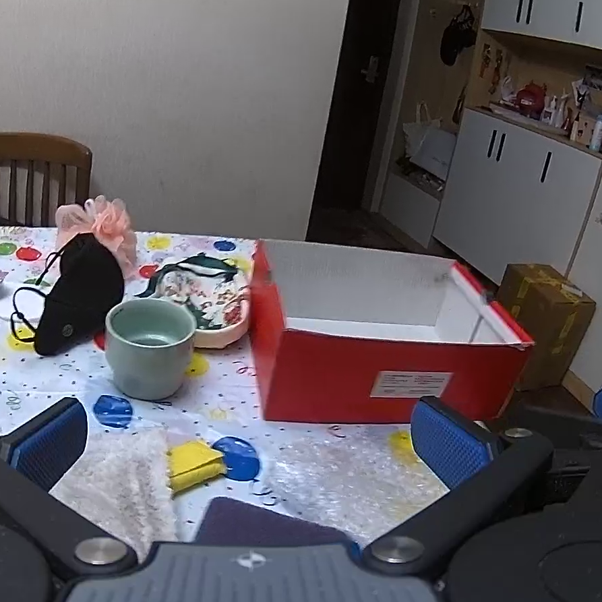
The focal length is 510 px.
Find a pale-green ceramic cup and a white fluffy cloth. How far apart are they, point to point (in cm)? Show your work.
Pale-green ceramic cup: pixel (155, 320), depth ≈ 52.1 cm
White fluffy cloth: pixel (118, 485), depth ≈ 37.7 cm
Difference across the image ≈ 12.4 cm
Depth difference = 52.1 − 37.7 = 14.4 cm
Total distance = √(difference across the image² + depth difference²) = √(12.4² + 14.4²) = 19.0 cm
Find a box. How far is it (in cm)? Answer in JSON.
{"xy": [556, 314], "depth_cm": 169.7}
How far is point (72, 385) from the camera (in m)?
0.488
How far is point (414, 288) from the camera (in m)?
0.671
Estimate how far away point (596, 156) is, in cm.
171.3
